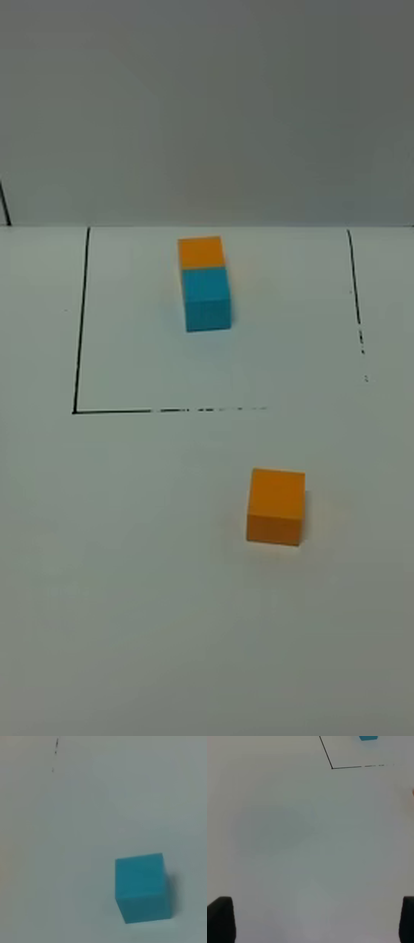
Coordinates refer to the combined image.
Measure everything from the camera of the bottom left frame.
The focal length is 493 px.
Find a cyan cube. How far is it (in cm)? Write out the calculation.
Position in the image: (141, 889)
Endpoints: (138, 856), (146, 921)
Apparent size = sqrt((146 - 138)^2 + (921 - 856)^2) = 65 px
Real size ≈ 5.4 cm
Distance = focal length * real size / apparent size = 493 * 5.4 / 65 = 41.0 cm
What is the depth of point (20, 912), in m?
0.443
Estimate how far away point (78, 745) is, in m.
0.587
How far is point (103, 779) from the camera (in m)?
0.541
